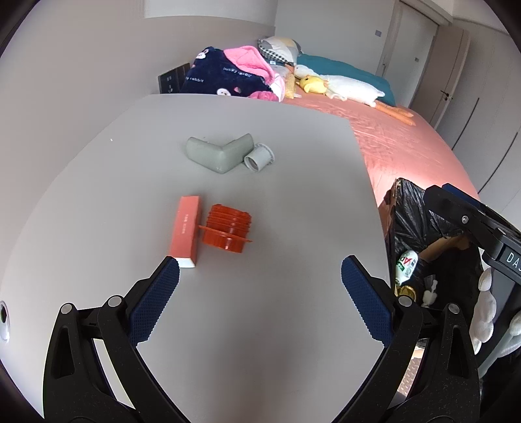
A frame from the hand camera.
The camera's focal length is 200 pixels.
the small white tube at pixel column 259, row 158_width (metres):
0.026
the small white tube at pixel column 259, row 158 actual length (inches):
1.4
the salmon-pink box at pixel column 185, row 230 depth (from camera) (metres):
0.161
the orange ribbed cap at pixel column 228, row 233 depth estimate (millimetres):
150
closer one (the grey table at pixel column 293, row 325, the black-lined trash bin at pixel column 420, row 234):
grey table
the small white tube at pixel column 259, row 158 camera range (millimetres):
227
